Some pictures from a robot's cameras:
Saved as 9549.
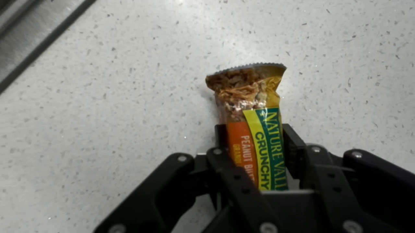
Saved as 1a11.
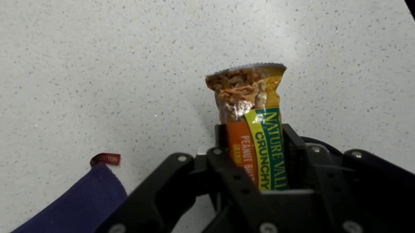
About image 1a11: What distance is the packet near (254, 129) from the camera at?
The camera is separated from the packet near (254, 129) by 156mm.

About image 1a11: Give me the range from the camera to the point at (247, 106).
The image puts the point at (247, 106) at a depth of 159mm.

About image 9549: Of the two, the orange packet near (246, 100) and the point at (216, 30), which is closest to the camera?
Weighing the orange packet near (246, 100) against the point at (216, 30) for camera distance, the nearer is the orange packet near (246, 100).

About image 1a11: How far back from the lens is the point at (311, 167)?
The distance from the camera to the point at (311, 167) is 107mm.

